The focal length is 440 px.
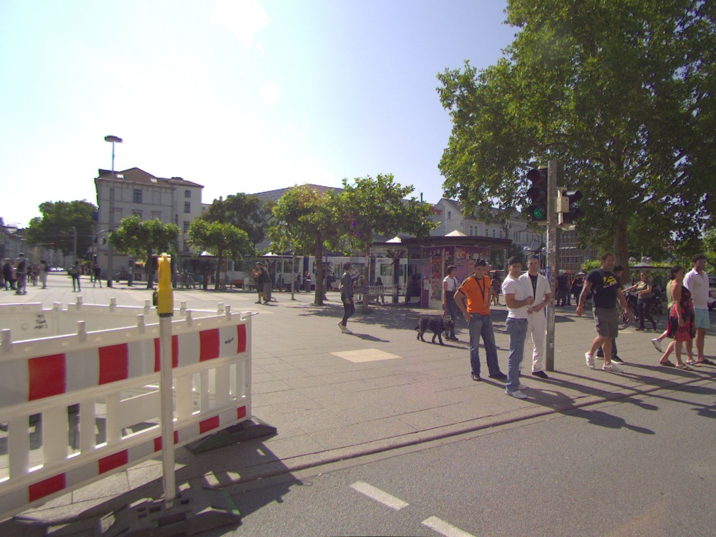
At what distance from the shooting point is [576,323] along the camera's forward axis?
42.9ft

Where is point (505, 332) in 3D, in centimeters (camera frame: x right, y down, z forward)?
(190, 79, 555)

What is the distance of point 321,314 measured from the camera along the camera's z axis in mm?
14509

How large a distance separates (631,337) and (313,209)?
10658mm

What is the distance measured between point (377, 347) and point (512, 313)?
12.1 feet

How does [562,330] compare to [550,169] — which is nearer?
[550,169]

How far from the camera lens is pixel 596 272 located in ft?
23.1

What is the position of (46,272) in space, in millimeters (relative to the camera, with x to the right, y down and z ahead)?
(-19377, 238, 28494)

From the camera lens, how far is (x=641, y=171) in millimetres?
18379

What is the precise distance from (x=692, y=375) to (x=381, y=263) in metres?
38.1

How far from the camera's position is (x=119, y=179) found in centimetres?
7808

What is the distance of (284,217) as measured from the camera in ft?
58.9

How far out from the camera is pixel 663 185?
781 inches

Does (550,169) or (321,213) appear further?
(321,213)

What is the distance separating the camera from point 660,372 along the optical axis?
686 cm

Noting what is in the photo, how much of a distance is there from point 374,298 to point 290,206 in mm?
5962

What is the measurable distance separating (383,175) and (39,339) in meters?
12.5

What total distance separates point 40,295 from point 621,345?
21.7 m

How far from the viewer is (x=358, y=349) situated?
8.35m

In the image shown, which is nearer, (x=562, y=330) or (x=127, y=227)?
(x=562, y=330)

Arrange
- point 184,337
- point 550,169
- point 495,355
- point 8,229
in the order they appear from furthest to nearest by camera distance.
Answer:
1. point 8,229
2. point 495,355
3. point 550,169
4. point 184,337

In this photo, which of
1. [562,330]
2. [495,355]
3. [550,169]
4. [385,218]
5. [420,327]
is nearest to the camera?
[550,169]

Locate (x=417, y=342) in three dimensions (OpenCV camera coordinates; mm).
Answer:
(1238, 1483, 9140)
